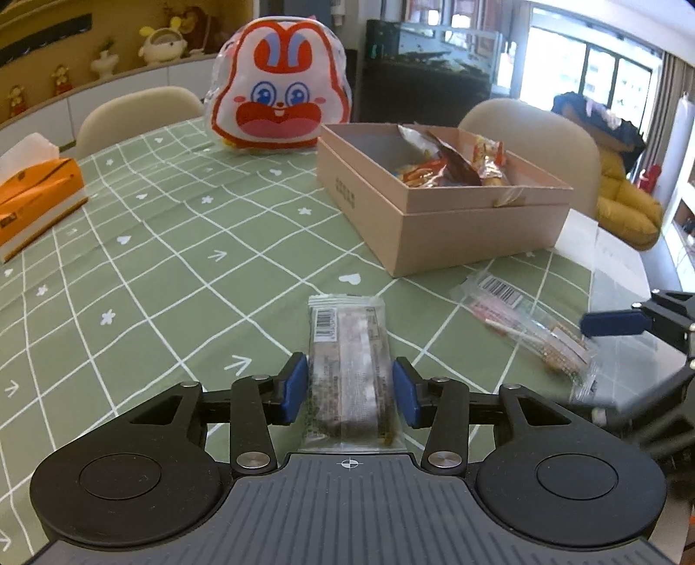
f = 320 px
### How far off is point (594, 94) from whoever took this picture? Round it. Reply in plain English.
It's about 2.48 meters away.

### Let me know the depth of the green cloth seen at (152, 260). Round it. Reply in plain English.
The camera is 0.25 meters from the green cloth seen at (152, 260).

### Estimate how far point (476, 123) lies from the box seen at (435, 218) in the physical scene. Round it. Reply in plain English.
~0.69 meters

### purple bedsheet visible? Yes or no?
No

